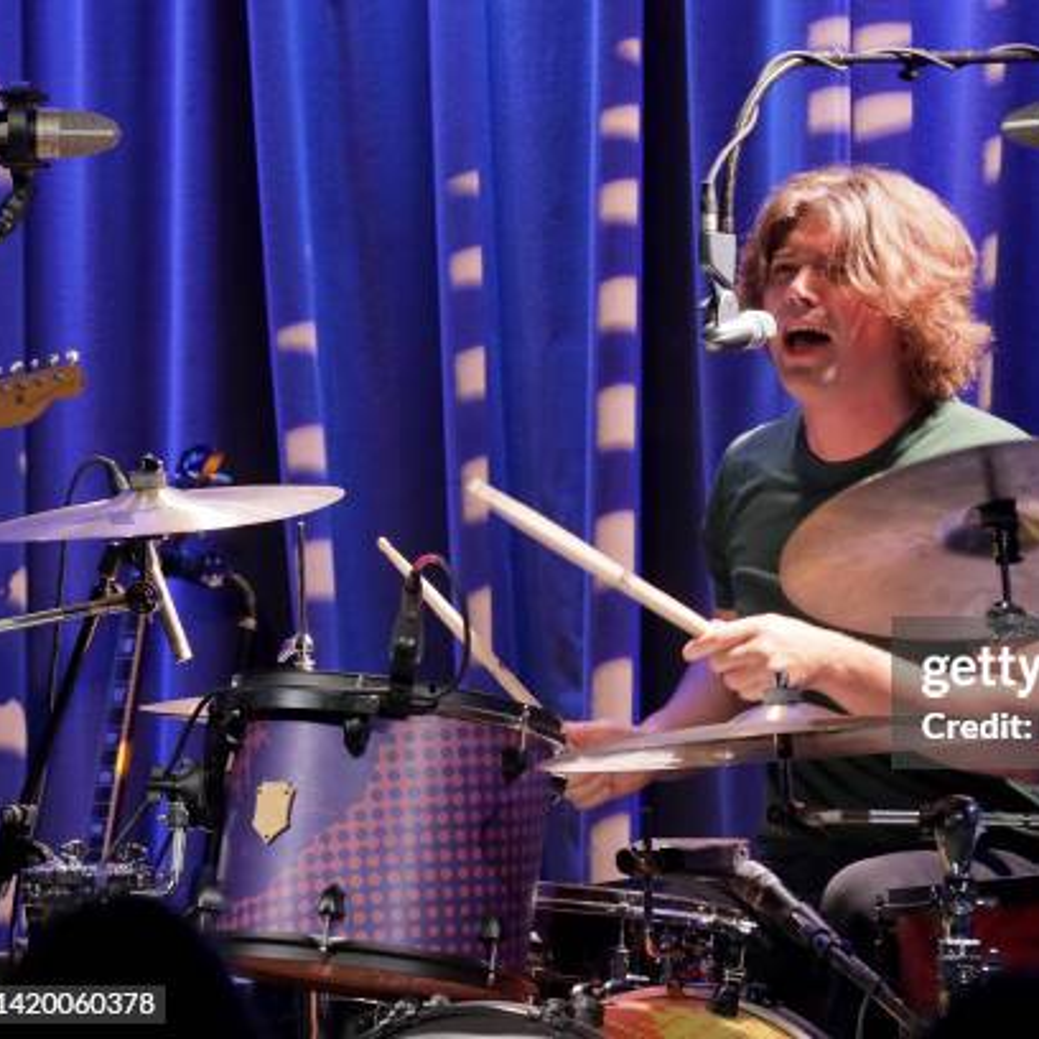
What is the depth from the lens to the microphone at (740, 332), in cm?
497.3
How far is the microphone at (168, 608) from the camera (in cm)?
666.0
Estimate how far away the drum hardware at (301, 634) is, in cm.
664.8
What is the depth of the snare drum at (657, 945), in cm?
530.9
